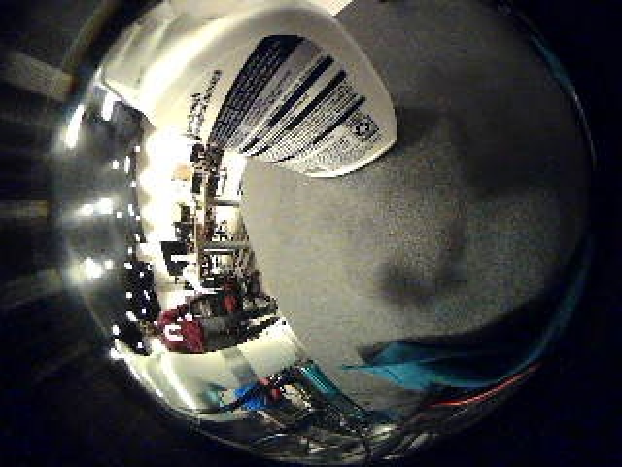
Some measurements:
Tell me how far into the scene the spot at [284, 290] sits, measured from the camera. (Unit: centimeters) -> 17.2 centimetres.
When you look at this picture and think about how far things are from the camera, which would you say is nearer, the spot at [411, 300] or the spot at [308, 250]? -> The spot at [411, 300].
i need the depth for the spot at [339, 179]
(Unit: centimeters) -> 13.9 centimetres.
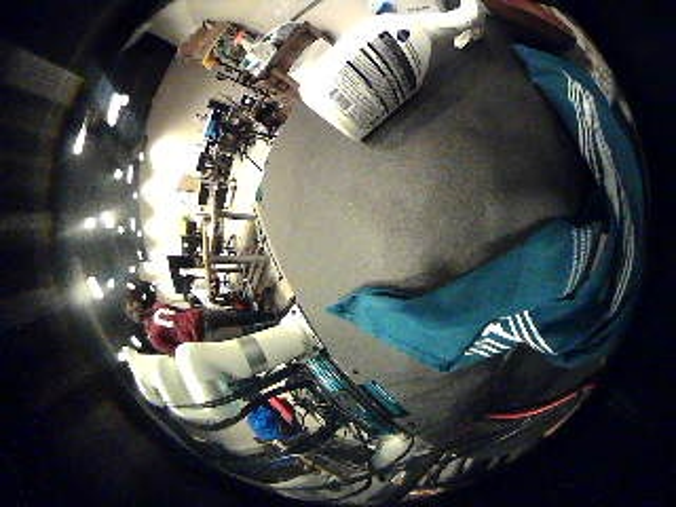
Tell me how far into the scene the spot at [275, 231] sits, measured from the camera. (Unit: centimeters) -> 32.7 centimetres.
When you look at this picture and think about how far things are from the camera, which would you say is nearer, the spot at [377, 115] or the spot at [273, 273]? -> The spot at [377, 115].
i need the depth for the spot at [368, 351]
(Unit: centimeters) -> 17.0 centimetres.
